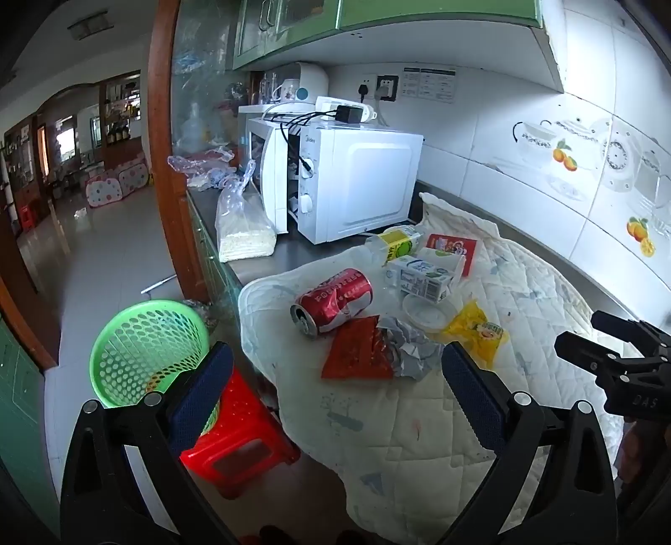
The depth of the point at (230, 64) is 788 mm.
Measured from the camera, the point at (302, 105) is 630 mm away.
The depth of the point at (483, 453) is 213 mm.
The point at (354, 51) is at a depth of 502 mm.
In this image, the depth of the point at (344, 283) is roughly 350 mm.
Measured point to point, the point at (344, 283) and the point at (495, 111) are 534 mm apart.
Measured from the camera, the farther of the point at (495, 111) and the point at (311, 351) is the point at (495, 111).
